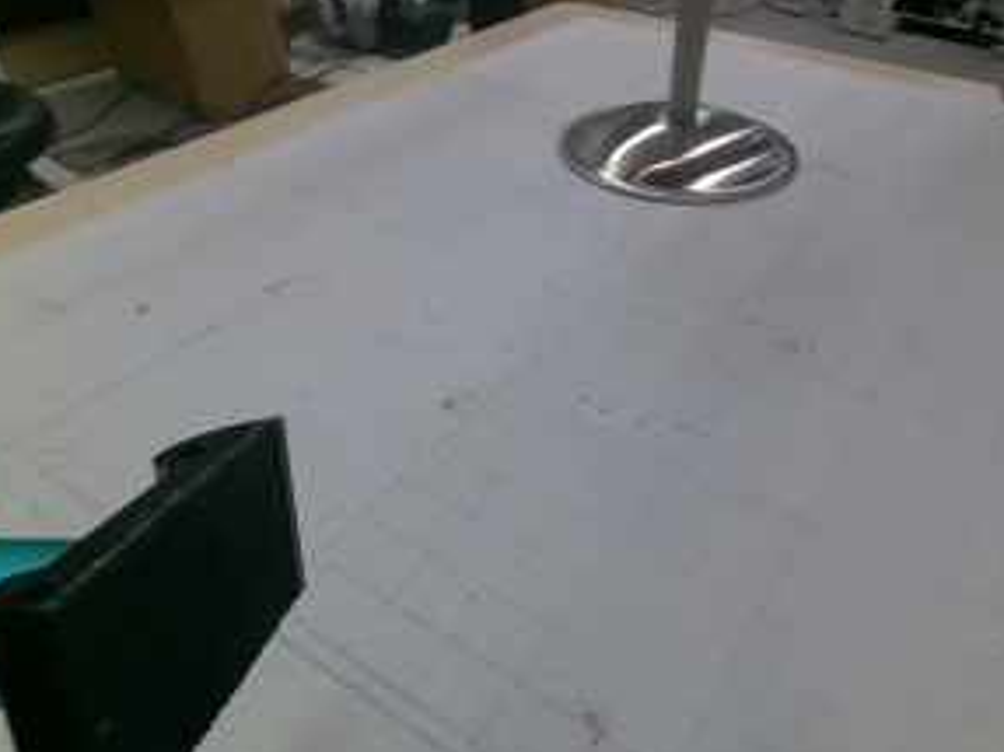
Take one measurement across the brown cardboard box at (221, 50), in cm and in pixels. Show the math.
True size ≈ 46.4 cm
Edge pixels: (110, 50), (285, 50)
Apparent size = 285 − 110 = 175 px
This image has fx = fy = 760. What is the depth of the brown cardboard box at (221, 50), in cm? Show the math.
Distance from the camera = focal length × true size ÷ apparent size = 760 × 46.4 ÷ 175 = 201.5 cm
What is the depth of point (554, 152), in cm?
47.2
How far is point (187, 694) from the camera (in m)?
0.071
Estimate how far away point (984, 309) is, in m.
0.358
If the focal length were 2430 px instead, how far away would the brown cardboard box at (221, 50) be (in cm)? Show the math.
Distance from the camera = focal length × true size ÷ apparent size = 2430 × 46.4 ÷ 175 = 644.3 cm
